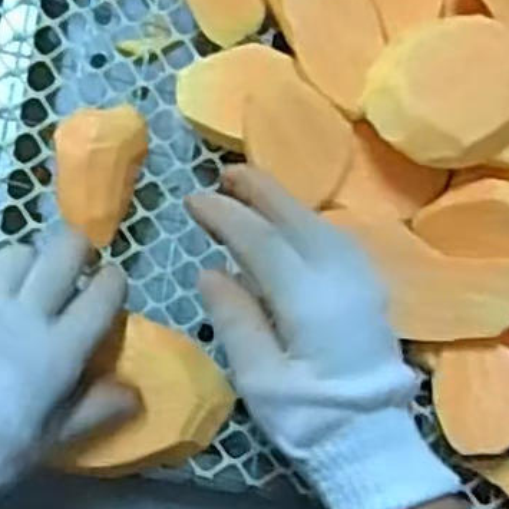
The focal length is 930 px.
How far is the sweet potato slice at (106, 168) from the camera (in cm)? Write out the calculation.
Opposite edges: (100, 108), (100, 250)
Real span: about 7.5 cm
Span in the image = 250 - 108 = 142 px
Distance from the camera = focal length * real span / span in the image = 930 * 7.5 / 142 = 49.1 cm
